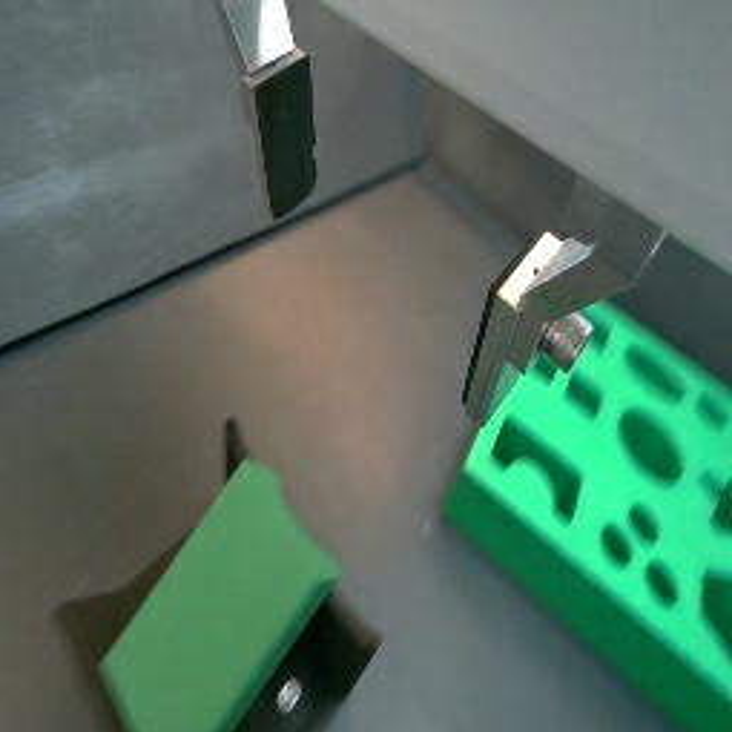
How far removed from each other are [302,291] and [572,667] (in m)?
0.311

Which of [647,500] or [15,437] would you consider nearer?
[15,437]

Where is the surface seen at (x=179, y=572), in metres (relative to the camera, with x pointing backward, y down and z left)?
(-0.211, 0.074, 0.089)

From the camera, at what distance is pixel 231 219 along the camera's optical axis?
42.3cm

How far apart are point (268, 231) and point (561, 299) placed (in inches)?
15.49

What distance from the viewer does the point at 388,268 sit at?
18.58 inches

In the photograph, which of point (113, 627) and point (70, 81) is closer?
point (113, 627)

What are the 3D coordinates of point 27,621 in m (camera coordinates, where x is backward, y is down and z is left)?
(-0.241, 0.106, 0.187)

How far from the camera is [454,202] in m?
0.572

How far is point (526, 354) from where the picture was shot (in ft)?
0.366

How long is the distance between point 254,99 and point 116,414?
245 millimetres

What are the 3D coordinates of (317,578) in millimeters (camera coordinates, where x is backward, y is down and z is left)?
(-197, 70, 22)

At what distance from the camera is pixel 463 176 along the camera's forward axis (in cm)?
57.7

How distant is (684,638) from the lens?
0.276 m

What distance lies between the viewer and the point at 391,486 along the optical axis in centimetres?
34.0

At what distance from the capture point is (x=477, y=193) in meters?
0.570

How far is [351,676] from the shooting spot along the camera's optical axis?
23.8 centimetres

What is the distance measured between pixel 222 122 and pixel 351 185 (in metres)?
0.156

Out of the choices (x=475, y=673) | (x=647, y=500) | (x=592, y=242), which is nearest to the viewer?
(x=592, y=242)

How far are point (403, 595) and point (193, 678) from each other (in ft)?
0.474

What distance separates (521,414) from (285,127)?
255 millimetres

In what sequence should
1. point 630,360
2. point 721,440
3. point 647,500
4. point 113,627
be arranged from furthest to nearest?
point 630,360 > point 721,440 > point 647,500 > point 113,627
